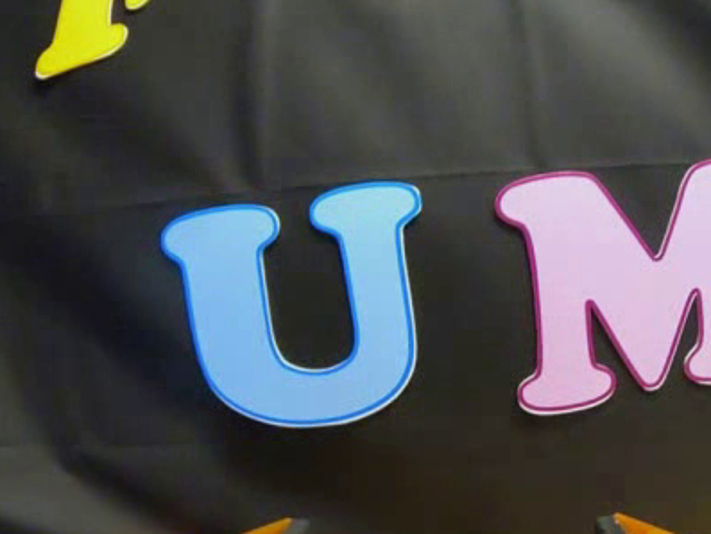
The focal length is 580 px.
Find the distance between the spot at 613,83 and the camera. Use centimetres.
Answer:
Roughly 62.2 cm.
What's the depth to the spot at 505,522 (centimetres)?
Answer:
Roughly 66.6 cm.
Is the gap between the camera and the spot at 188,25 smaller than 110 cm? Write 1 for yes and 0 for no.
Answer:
1
